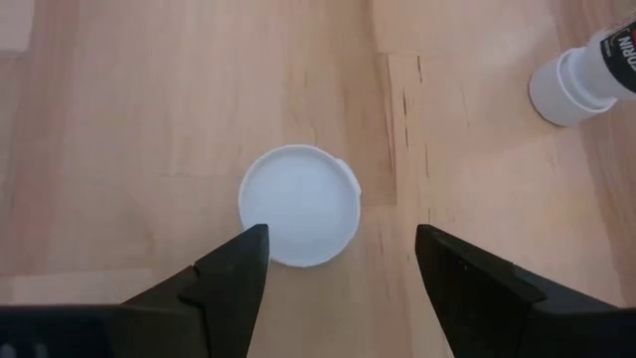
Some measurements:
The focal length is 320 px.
From this vantage point, how far off is the spot at <149, 212>?
Options: 2.7 inches | 4.4 inches
4.4 inches
Does the spot at <401, 190> fall at a range of less than 2.1 inches from the camera?
Options: Yes | No
No
At what distance from the camera does the spot at <338, 84> appear?
Options: 9.5 inches | 3.2 inches | 5.5 inches
5.5 inches
Looking at this photo, is the spot at <551, 56> or the spot at <53, 183> farther from where the picture was taken?
Options: the spot at <53, 183> | the spot at <551, 56>
the spot at <551, 56>
